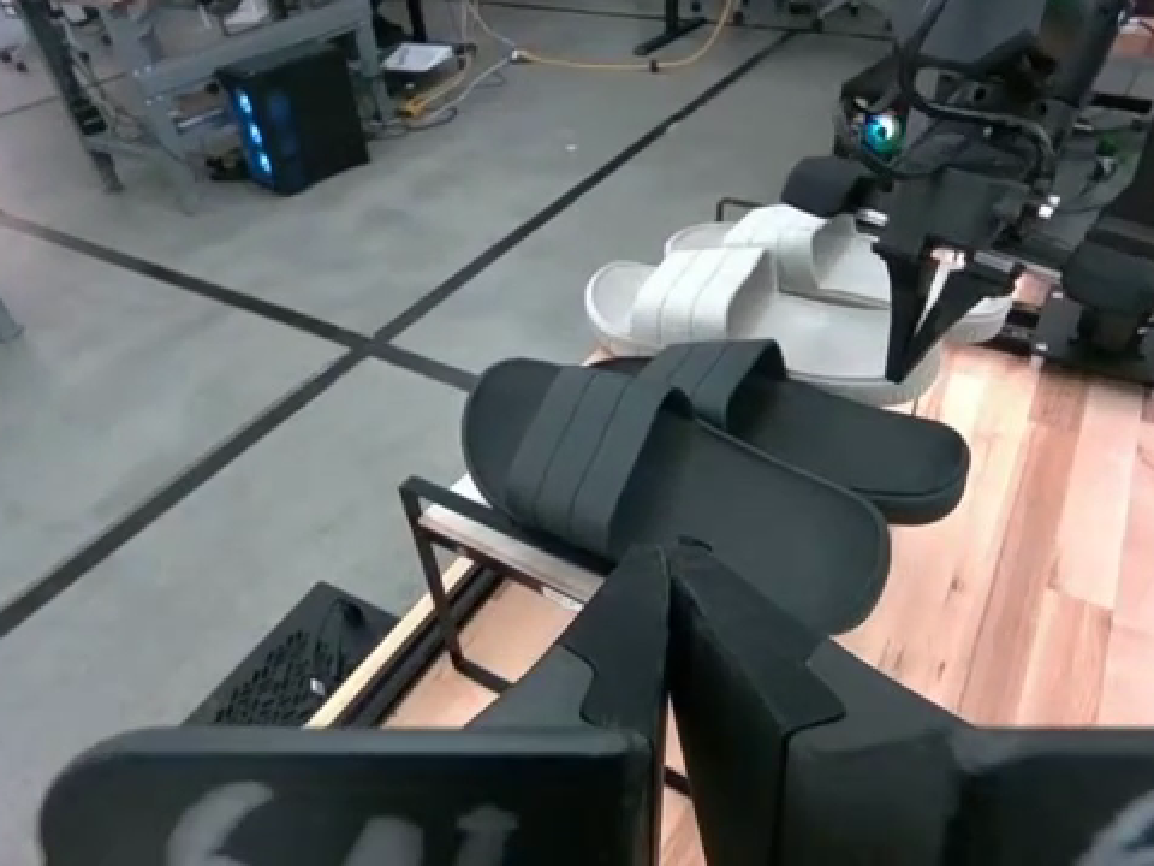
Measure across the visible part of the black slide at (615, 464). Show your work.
Real size: about 23.7 cm
Opposite edges: (467, 400), (882, 579)
Apparent size = sqrt((882 - 467)^2 + (579 - 400)^2) = 452 px
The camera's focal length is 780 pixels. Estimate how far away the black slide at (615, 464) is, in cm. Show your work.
Depth = focal length * real size / apparent size = 780 * 23.7 / 452 = 40.9 cm
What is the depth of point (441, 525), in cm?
43.5
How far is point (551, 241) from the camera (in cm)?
285.8
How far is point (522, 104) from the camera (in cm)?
397.4
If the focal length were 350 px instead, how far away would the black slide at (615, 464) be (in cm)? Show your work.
Depth = focal length * real size / apparent size = 350 * 23.7 / 452 = 18.4 cm
